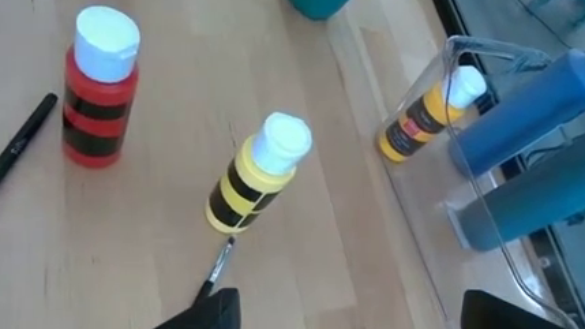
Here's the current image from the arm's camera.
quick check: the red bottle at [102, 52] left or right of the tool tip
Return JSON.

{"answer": "left"}

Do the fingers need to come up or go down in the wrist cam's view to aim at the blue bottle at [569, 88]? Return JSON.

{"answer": "up"}

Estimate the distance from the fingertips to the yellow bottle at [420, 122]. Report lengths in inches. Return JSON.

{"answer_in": 11.3}

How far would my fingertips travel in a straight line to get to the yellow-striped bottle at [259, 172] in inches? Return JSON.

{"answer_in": 5.8}

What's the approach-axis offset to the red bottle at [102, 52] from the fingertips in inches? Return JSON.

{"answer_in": 4.6}

